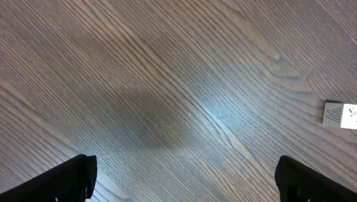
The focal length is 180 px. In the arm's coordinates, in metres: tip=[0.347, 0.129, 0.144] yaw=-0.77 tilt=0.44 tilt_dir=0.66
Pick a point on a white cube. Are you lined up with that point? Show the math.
White cube: at (340, 114)
Where the gripper would land: (170, 124)
Offset right in the image ≈ 0.215 m
Offset up in the image ≈ 0.016 m
Image right, in the arm's axes = (cos(yaw), sin(yaw)) = (cos(-0.77), sin(-0.77)) = (0.718, -0.696)
Image up, in the arm's axes = (-sin(yaw), cos(yaw)) = (0.696, 0.718)
Move = offset right × image right + offset up × image up = 0.215 × (0.718, -0.696) + 0.016 × (0.696, 0.718) = (0.166, -0.138) m
New position = tip + move = (0.347, 0.129) + (0.166, -0.138) = (0.513, -0.009) m
Distance to move = √(0.166² + (-0.138)²) = 0.216 m
Lined up (within 0.02 m)? 0.216 ≥ 0.02, so no
